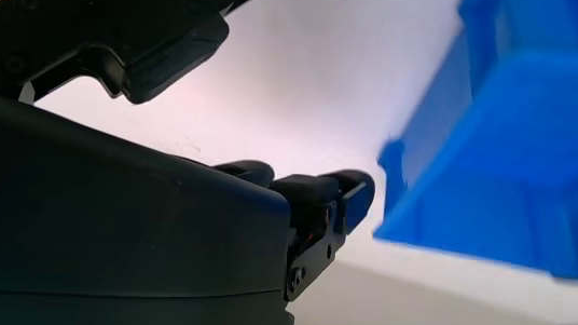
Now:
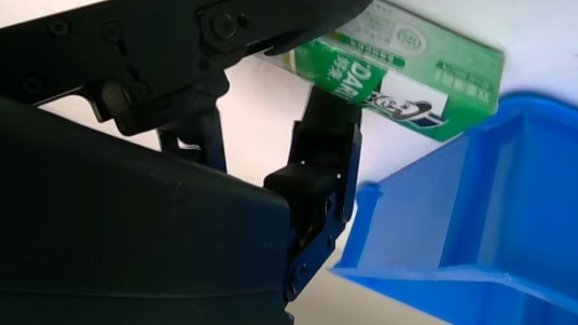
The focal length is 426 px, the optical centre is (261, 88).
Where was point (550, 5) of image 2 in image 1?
out of view
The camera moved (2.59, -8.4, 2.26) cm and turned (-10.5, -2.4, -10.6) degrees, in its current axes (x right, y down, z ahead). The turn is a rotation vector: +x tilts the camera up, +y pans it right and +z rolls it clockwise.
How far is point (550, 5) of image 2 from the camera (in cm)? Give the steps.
Match in image 1: out of view, so can't triangulate
Depth ~ 13.4 cm
